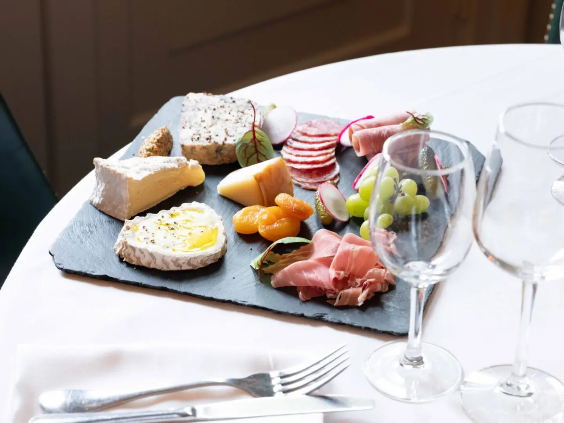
the cured ham at 334,268 distance from viewpoint = 30.2 inches
sensor-to-silver fork distance = 26.1 inches
depth difference (the black slate platter at 242,248 farther than the empty wine glass at 421,249) = 8.4 inches
the goat cheese round camera depth = 32.2 inches
the soft cheese wedge at 141,183 depth beyond pixel 517,229 = 10.1 inches
nearer the camera, pixel 376,293 or pixel 12,239 = Pixel 376,293
camera range to pixel 474,351 = 27.8 inches
